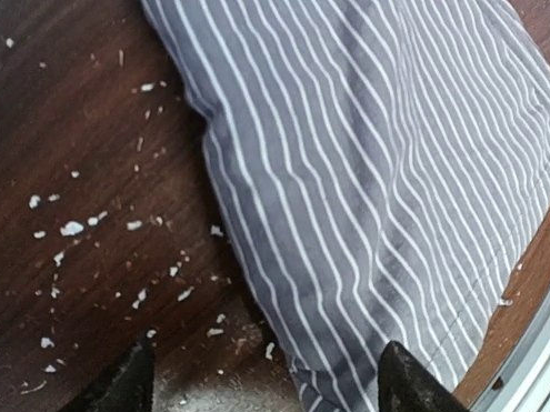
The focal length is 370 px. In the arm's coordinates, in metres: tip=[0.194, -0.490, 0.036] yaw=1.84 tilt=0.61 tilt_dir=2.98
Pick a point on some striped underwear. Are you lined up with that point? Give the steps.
Striped underwear: pixel (362, 116)
Going straight down, the gripper lands at: (246, 335)
Error right in the image ~ 0.037 m
Error up in the image ~ 0.073 m
Image right, in the arm's axes = (cos(yaw), sin(yaw)) = (cos(1.84), sin(1.84)) = (-0.266, 0.964)
Image up, in the arm's axes = (-sin(yaw), cos(yaw)) = (-0.964, -0.266)
Move = error right * image right + error up * image up = 0.037 * (-0.266, 0.964) + 0.073 * (-0.964, -0.266) = (-0.080, 0.016) m
Target = tip + move = (0.194, -0.490) + (-0.080, 0.016) = (0.114, -0.474) m
Distance to move = sqrt((-0.080)**2 + 0.016**2) = 0.082 m
Lined up (within 0.02 m)? 0.082 >= 0.02, so no
